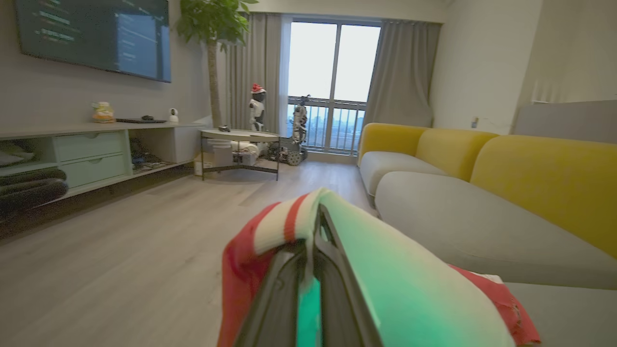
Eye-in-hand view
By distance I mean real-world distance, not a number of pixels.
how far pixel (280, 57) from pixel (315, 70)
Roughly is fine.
approx 0.6 m
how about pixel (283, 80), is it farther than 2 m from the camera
yep
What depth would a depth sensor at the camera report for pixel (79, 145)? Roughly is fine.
It's about 1.3 m away.
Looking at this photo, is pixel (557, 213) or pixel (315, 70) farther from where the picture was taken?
I think pixel (315, 70).
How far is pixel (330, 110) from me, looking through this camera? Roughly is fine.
About 3.9 m from the camera.
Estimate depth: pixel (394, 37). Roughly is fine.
Somewhere near 3.4 m.
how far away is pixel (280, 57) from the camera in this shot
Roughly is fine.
The camera is 3.6 m from pixel (280, 57).
